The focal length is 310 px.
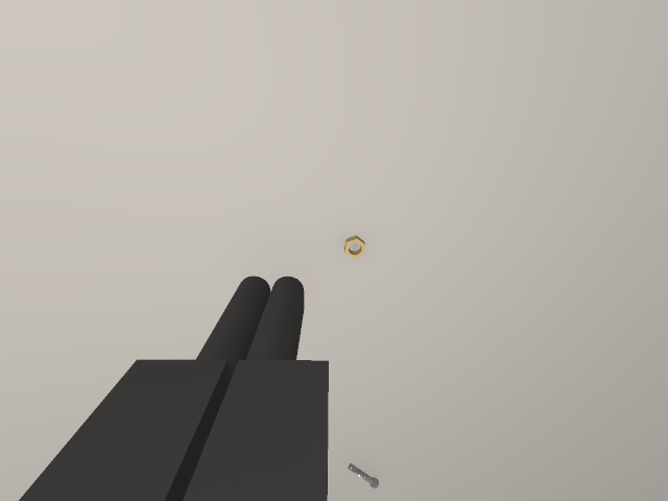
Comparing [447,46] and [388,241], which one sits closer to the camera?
[447,46]

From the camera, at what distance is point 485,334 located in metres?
0.185

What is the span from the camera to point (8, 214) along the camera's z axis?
0.501 feet

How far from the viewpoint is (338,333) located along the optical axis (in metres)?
0.183

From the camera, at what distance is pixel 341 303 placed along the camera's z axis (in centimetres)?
17.5

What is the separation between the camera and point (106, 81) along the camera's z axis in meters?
0.131

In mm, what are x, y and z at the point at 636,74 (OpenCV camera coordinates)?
(128, -74, 133)

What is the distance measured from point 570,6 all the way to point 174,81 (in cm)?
16.2

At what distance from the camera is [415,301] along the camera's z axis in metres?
0.175

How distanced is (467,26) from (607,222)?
119mm

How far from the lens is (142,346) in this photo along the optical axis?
184 mm

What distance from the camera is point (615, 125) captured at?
5.55 inches

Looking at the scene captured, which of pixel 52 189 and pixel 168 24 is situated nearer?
pixel 168 24

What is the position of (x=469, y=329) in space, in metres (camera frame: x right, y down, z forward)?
(0.079, 0.046, 0.183)

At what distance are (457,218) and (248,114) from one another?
110 mm

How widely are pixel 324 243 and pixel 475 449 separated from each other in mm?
190
